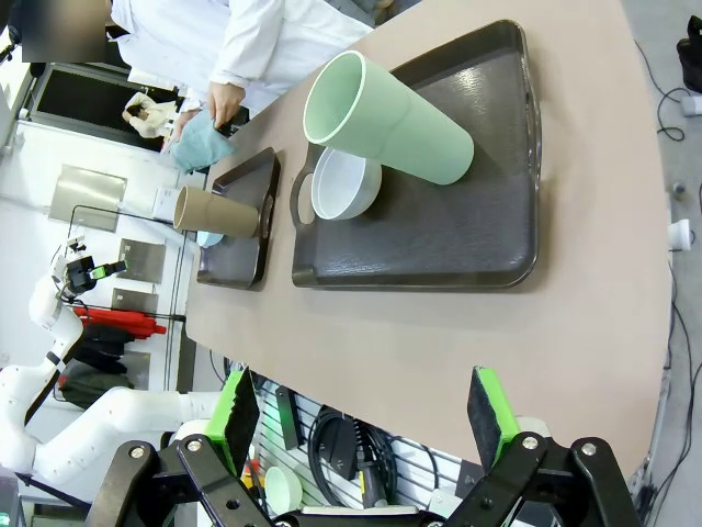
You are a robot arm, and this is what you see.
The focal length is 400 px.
Operator: hey which is further back, the point at 475,481 or the pale green tumbler at 395,110
Robot: The point at 475,481.
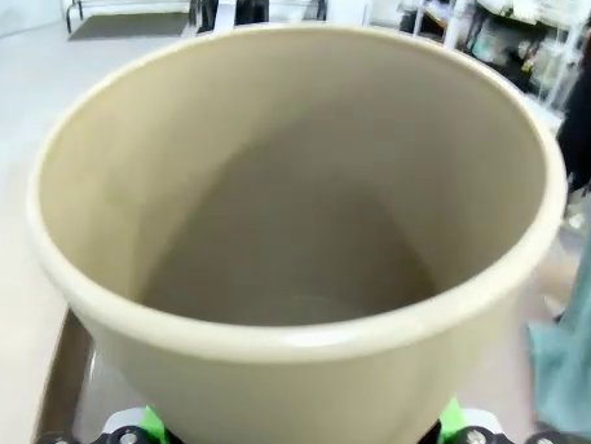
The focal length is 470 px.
Operator: hey which is further back, the brown tumbler at 292,237 or the point at 142,109
Robot: The brown tumbler at 292,237.
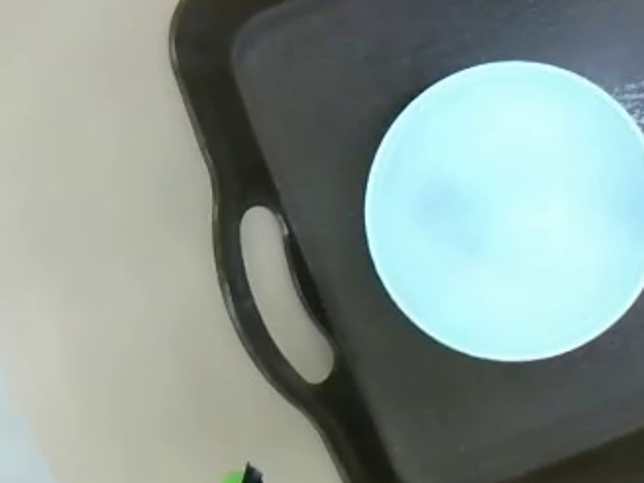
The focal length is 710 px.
Operator: hey which is further back, the point at 291,448 or the light blue bowl at 513,211
Robot: The point at 291,448.
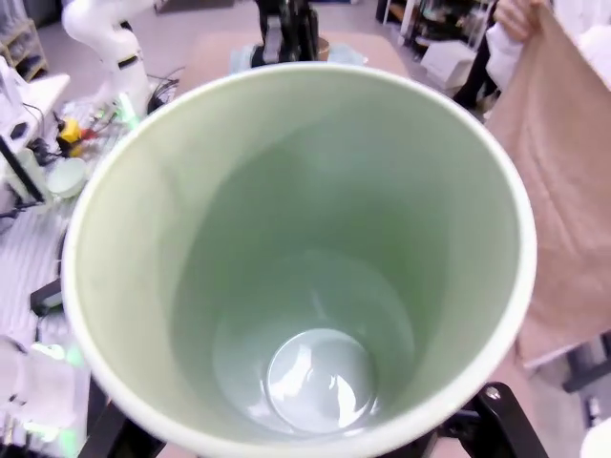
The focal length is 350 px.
Operator: hey which is further back, the point at 435,50 or the point at 72,359
Robot: The point at 435,50.
